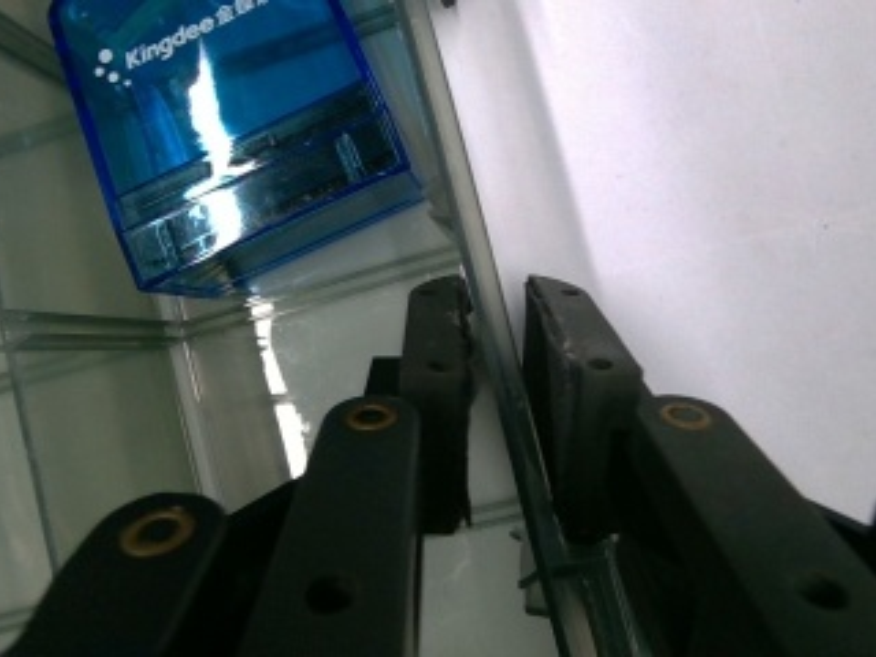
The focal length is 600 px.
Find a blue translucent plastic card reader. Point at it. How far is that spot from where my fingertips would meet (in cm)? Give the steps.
Where the fingertips would meet: at (508, 362), depth: about 11.2 cm
Blue translucent plastic card reader: at (250, 162), depth: about 9.5 cm
Ahead = object depth - fingertip depth = 9.5 - 11.2 = -1.7 cm
Right of the fingertips: about -4.3 cm
Down from the fingertips: about -3.3 cm
Distance = sqrt(ahead^2 + right^2 + down^2) = sqrt((-1.7)^2 + (-4.3)^2 + (-3.3)^2) = 5.7 cm
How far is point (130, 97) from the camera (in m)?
0.10
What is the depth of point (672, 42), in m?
0.11
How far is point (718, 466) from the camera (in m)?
0.06
